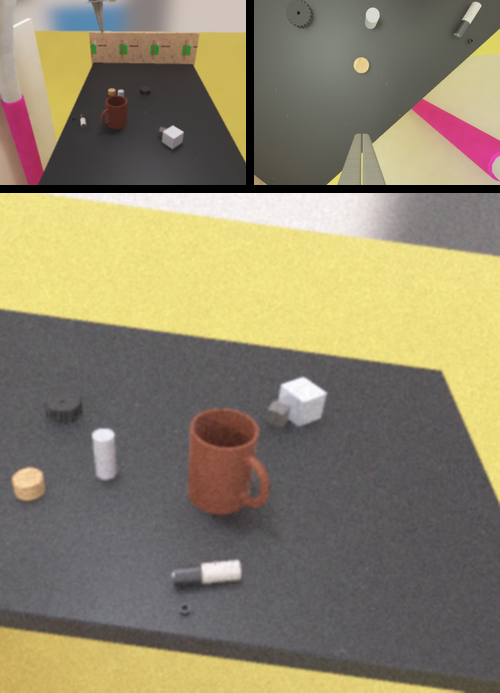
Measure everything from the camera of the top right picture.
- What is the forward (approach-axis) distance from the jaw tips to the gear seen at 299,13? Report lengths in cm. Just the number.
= 28.6
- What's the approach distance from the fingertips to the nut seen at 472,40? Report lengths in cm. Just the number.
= 28.6
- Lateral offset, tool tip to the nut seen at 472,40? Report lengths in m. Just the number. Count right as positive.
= 0.231
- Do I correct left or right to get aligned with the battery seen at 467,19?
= right
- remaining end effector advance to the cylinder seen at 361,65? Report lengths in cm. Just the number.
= 25.1
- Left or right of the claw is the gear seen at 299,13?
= left
